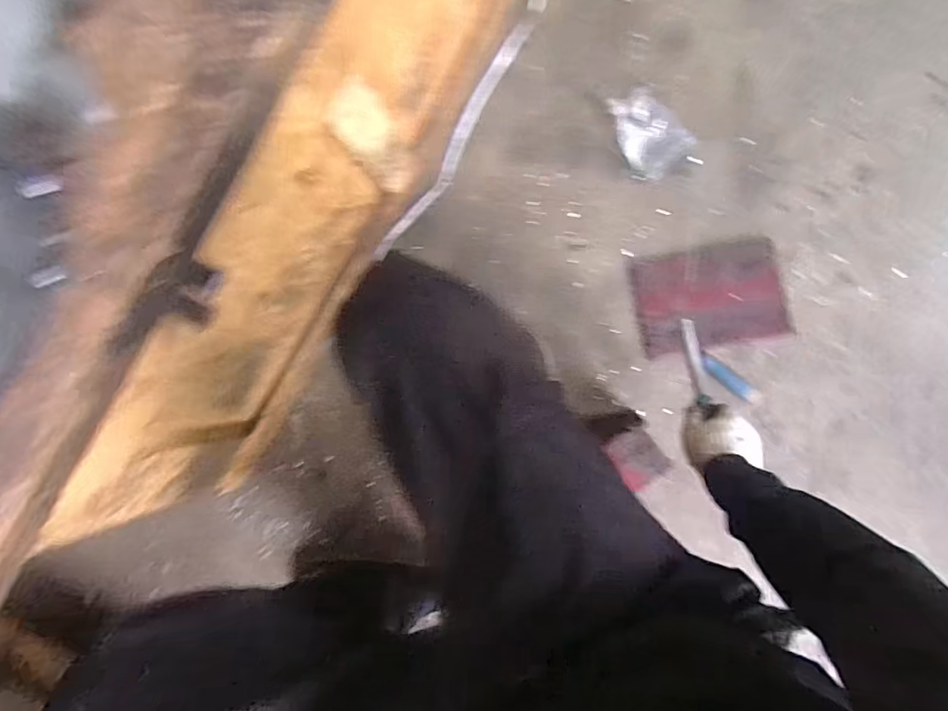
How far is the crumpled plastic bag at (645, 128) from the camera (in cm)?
83.0
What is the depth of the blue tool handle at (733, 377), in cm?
79.9
